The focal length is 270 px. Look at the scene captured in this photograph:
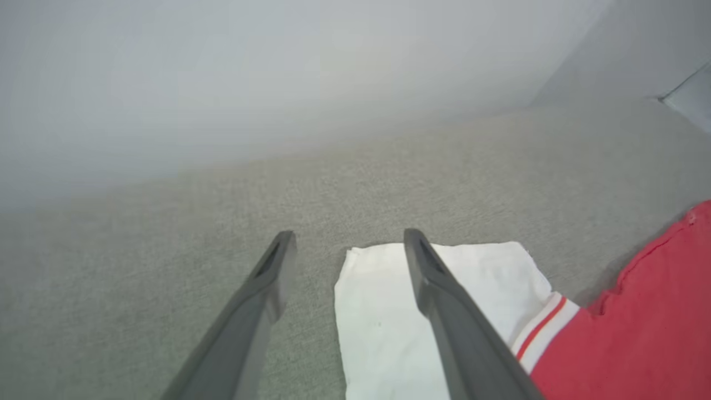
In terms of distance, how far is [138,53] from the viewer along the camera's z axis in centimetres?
23.6

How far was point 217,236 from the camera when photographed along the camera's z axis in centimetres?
22.4

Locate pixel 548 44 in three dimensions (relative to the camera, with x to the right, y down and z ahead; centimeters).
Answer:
(26.5, -20.1, 36.3)

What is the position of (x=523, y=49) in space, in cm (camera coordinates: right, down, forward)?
(22.5, -19.0, 35.6)

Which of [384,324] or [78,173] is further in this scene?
[78,173]

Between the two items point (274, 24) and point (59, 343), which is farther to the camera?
point (274, 24)

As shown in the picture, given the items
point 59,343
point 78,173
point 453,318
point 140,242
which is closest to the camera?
point 453,318

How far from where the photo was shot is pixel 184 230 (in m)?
0.225

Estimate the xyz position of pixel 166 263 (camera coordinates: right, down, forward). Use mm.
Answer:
(-143, 55, 207)

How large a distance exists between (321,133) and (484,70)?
0.237 meters

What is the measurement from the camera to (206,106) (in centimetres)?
29.5

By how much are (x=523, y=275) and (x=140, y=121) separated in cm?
40.4

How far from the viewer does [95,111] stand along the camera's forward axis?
0.860ft

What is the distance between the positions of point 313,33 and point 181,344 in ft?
0.922

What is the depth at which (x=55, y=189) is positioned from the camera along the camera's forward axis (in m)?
0.317

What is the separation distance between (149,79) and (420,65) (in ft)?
0.958

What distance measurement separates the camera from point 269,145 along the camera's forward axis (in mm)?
365

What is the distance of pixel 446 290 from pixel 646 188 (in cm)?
43.6

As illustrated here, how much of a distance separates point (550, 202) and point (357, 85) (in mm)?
253

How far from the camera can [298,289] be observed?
0.665ft

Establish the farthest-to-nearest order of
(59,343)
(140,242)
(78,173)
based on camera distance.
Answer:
(78,173)
(140,242)
(59,343)

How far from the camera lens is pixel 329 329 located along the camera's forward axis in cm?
18.8
